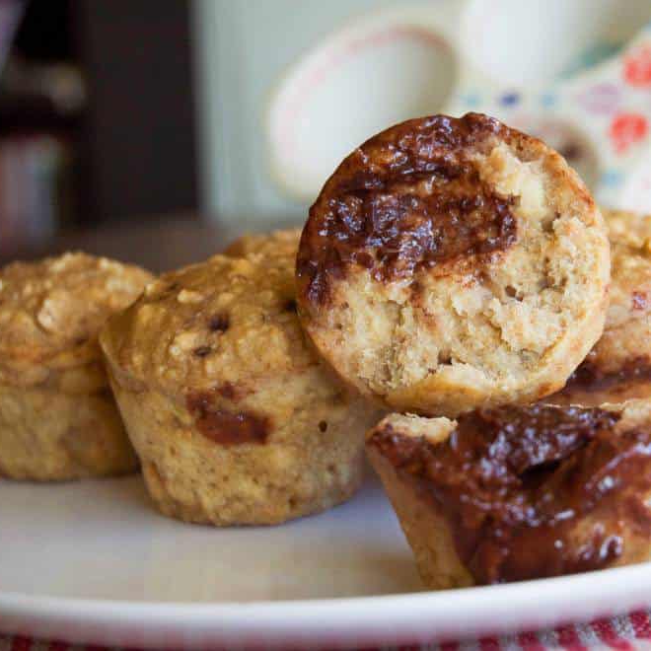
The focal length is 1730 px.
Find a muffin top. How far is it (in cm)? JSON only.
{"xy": [454, 267], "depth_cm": 37.6}
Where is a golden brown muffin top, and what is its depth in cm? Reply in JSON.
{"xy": [408, 204], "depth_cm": 38.2}
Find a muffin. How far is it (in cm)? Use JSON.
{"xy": [533, 486], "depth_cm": 33.7}
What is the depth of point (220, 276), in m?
0.414
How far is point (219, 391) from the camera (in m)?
0.389
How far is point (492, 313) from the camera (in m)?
0.374
